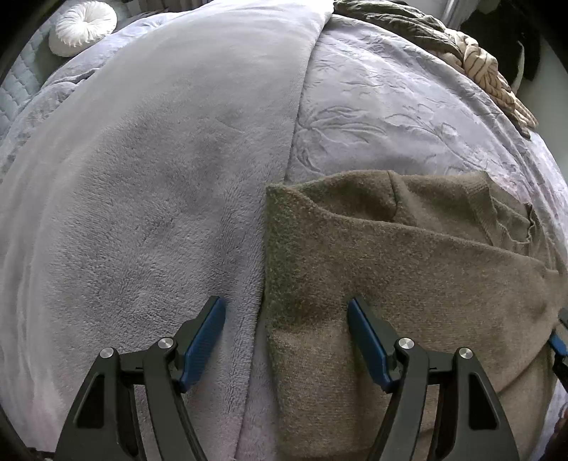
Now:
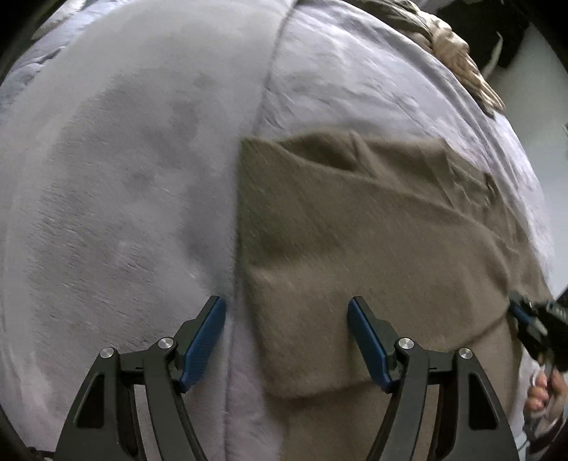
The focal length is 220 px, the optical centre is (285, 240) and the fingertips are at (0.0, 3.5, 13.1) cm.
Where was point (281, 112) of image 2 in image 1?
[314, 150]
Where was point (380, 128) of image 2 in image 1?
[421, 164]
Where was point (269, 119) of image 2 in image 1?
[301, 158]
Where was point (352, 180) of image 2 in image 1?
[383, 230]
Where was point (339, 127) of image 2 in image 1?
[376, 165]
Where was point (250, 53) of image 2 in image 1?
[279, 84]
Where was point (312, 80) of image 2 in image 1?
[347, 112]
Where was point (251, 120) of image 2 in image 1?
[282, 160]
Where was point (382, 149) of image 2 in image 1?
[422, 189]
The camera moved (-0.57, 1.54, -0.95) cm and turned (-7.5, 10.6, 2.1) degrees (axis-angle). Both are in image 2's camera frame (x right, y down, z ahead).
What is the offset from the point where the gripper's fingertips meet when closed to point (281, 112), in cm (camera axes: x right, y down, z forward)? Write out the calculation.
Same point in image 1: (314, 150)
Lens distortion: too large to triangulate
Estimated depth ≈ 15.2 cm
Right of the camera ≈ -0.3 cm
Down from the camera ≈ -10.1 cm
From the fingertips = (right, down, depth) - fingertips = (-0.3, -10.1, 15.2) - (0.0, 3.5, 13.1) = (-0.3, -13.6, 2.1) cm
Would the fingertips close on that exact spot? no
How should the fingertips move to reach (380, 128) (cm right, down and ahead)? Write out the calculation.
Same point in image 1: (421, 164)
Lens distortion: too large to triangulate
Estimated depth ≈ 17.1 cm
Right of the camera ≈ 8.8 cm
Down from the camera ≈ -10.5 cm
From the fingertips = (right, down, depth) - fingertips = (8.8, -10.5, 17.1) - (0.0, 3.5, 13.1) = (8.8, -14.0, 4.0) cm
Would the fingertips close on that exact spot? no
